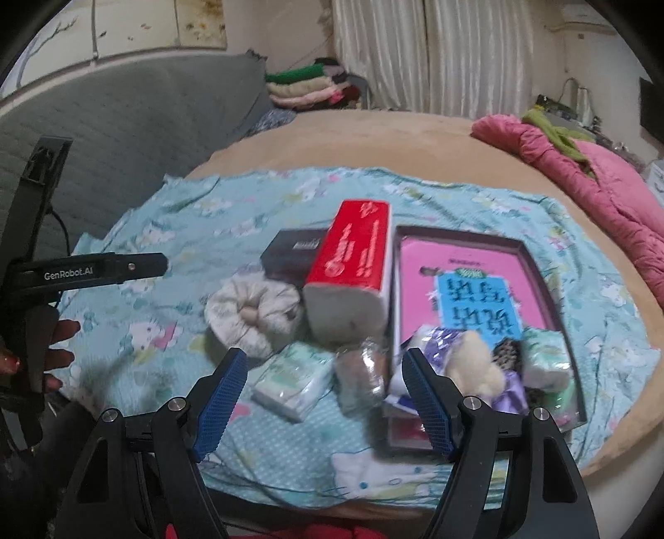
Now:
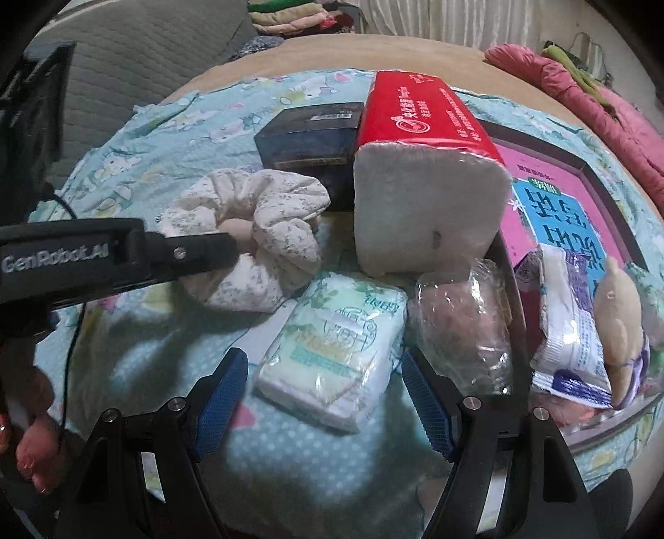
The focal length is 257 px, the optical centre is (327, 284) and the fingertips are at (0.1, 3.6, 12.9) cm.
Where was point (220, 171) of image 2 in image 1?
[239, 280]
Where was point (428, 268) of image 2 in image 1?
[350, 340]
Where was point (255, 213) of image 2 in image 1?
[258, 308]
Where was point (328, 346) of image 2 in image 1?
[289, 375]
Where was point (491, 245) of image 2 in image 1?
[388, 328]
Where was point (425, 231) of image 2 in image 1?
[344, 323]
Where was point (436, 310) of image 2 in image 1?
[343, 363]
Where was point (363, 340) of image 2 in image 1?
[305, 374]
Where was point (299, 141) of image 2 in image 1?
[285, 262]
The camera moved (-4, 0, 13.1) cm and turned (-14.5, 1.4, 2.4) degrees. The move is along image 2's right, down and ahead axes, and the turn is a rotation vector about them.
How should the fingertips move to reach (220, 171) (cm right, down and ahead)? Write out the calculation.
Match in image 1: (239, 280)
Lens distortion: too large to triangulate
Depth by eye ≈ 14.1 cm
Right of the camera ≈ -6.7 cm
Down from the camera ≈ -7.1 cm
From the fingertips = (right, down, depth) - fingertips = (-6.7, -7.1, 14.1) - (0.1, 3.6, 12.9) = (-6.8, -10.7, 1.2) cm
If I closed now, would that point be between the fingertips? no
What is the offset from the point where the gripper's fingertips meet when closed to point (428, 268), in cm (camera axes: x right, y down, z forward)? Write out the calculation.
Match in image 1: (350, 340)
Lens distortion: small
Without the rotation = (350, 340) rotated by (14.5, -1.4, -2.4) degrees = (344, 273)
Shift in x = 344 - 428 = -84 px
Pixels from centre = 344 - 327 = 17 px
Depth = (focal length × move right - pixels from centre × move ahead) / shift = (257 × (-4) - 17 × 13.1) / (-84) = (-1028 - 222.7) / (-84) = -1250.7 / (-84) = 14.9 cm
Right of the camera ≈ 6.2 cm
Down from the camera ≈ -1.0 cm
From the fingertips = (right, down, depth) - fingertips = (6.2, -1.0, 14.9) - (0.1, 3.6, 12.9) = (6.1, -4.6, 2.0) cm
If I closed now, would that point be between the fingertips? no
